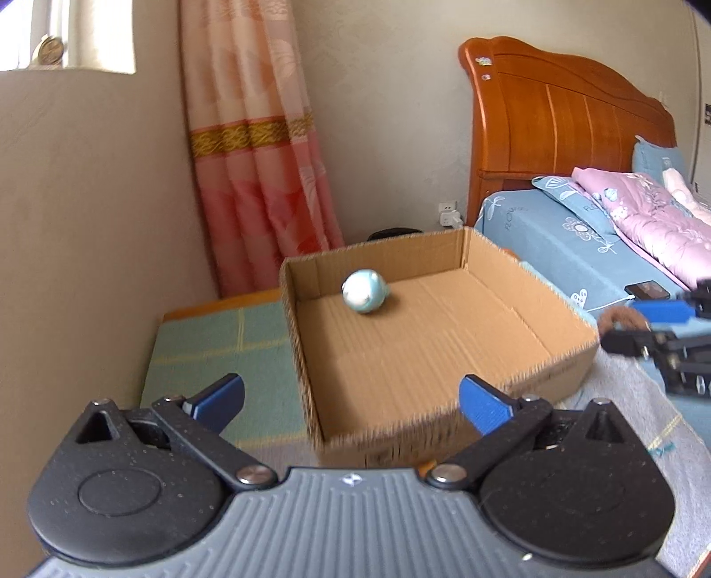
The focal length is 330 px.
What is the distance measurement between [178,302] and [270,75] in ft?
1.747

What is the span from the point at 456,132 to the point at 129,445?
1.363m

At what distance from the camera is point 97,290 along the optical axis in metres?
0.265

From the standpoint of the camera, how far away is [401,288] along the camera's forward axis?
0.419 m

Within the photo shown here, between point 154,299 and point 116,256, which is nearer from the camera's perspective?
point 116,256

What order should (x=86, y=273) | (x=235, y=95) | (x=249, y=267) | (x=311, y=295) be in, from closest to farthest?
(x=86, y=273), (x=311, y=295), (x=235, y=95), (x=249, y=267)

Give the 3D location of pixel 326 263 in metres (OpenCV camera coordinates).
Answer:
(-0.030, -0.041, 0.393)

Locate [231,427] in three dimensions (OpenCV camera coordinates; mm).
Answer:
(-111, 118, 276)

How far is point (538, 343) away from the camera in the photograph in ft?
1.022

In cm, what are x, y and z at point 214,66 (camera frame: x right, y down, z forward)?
(-30.1, -51.1, 55.3)

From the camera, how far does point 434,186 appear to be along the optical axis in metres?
1.255

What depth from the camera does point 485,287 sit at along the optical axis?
406 millimetres

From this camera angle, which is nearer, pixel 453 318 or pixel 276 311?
pixel 453 318

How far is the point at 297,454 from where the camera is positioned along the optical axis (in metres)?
0.254

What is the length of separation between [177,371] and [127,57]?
18.40 inches

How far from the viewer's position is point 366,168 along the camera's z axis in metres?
1.155

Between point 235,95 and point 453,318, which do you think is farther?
point 235,95

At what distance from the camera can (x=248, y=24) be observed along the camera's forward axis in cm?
51.8

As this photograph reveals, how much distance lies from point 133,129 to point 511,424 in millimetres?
535

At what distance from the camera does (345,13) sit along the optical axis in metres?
0.818

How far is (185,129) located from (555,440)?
0.820m

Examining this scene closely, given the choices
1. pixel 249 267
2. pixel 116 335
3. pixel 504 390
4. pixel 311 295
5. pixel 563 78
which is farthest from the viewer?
pixel 563 78

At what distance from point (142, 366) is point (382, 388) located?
0.283 m
